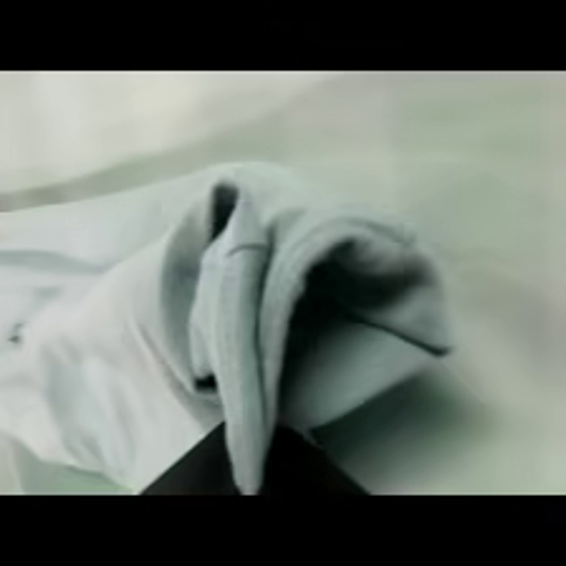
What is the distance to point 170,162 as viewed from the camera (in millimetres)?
229

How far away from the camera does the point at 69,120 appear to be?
10.66 inches

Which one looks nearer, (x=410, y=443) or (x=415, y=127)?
(x=415, y=127)

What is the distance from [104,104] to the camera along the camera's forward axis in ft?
0.809

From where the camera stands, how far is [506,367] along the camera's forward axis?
0.157 m

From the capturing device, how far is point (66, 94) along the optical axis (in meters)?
0.266

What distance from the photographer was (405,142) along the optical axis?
0.507 feet

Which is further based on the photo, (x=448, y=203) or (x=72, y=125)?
(x=72, y=125)

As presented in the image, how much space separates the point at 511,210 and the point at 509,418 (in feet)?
0.192

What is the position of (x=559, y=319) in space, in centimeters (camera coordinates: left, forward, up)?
(-7.7, 14.3, -0.1)

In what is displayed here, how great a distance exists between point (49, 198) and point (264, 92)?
0.546 feet

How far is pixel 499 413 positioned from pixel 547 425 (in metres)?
0.012

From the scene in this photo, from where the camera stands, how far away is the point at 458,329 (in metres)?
0.164

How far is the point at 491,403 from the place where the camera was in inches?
6.45

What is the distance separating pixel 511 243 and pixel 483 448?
63 mm

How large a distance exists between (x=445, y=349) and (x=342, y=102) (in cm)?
7.7

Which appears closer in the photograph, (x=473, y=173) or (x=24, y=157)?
(x=473, y=173)

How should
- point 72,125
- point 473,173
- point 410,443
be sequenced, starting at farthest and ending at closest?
point 72,125
point 410,443
point 473,173

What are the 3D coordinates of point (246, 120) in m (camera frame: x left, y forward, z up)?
(0.000, 0.192, 0.065)

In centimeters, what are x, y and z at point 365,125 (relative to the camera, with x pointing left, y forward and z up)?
(-3.3, 16.1, 5.3)

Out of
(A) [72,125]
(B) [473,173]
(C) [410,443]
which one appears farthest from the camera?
(A) [72,125]

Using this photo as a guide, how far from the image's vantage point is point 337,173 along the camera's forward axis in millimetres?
174

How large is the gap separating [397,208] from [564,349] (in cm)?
5.7
